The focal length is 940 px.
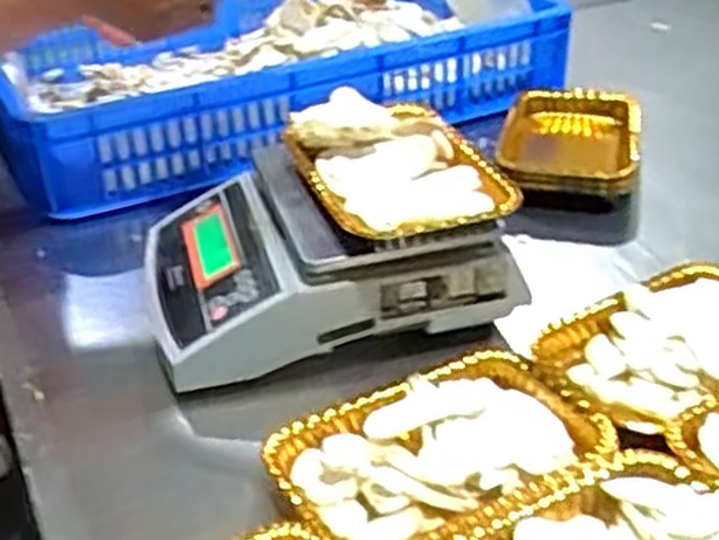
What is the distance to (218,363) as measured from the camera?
598mm

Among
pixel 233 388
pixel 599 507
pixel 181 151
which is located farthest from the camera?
pixel 181 151

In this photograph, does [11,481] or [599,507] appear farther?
[11,481]

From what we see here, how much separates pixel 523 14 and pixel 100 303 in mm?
549

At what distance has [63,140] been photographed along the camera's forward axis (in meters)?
0.79

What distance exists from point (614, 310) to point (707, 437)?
14.2cm

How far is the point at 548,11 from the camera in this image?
1.00 meters

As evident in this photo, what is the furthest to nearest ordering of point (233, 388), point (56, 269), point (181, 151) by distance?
point (181, 151) > point (56, 269) > point (233, 388)

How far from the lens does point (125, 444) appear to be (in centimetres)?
57.9

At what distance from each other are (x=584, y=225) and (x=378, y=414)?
0.34m

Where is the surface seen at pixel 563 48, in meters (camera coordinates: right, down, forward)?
(0.224, -0.243, 1.025)

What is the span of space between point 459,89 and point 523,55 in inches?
3.25

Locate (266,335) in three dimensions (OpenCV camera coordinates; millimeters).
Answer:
(-60, 42, 599)

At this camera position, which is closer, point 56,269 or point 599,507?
point 599,507

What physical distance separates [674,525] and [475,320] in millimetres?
210

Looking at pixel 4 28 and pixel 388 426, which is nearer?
pixel 388 426

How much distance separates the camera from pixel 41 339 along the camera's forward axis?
0.68m

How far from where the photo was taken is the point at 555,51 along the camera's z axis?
3.354 ft

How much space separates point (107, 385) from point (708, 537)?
381 millimetres

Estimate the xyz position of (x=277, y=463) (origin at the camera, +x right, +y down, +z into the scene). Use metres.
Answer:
(-0.047, 0.111, 0.535)

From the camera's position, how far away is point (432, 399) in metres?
0.57

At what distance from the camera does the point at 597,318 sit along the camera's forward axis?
0.66 meters

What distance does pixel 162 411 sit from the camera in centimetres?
60.0
